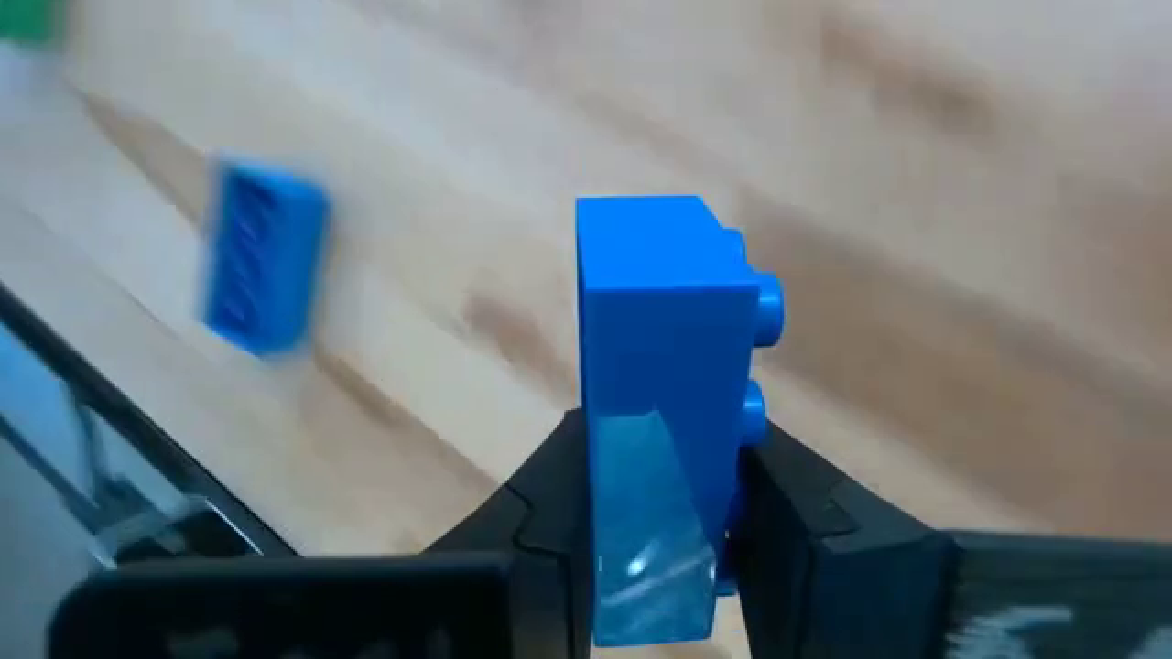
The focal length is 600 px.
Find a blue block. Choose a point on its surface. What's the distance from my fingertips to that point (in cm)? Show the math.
Where the fingertips would meet: pixel (655, 433), depth: about 10.9 cm
Blue block: pixel (654, 396), depth: about 7.5 cm
Forward = object depth - fingertip depth = 7.5 - 10.9 = -3.4 cm
Right of the fingertips: about -0.3 cm
Down from the fingertips: about -1.0 cm
Distance = sqrt(forward^2 + right^2 + down^2) = sqrt((-3.4)^2 + (-0.3)^2 + (-1.0)^2) = 3.6 cm
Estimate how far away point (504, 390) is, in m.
0.21
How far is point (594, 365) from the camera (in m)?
0.07
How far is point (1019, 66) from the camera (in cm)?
14.0
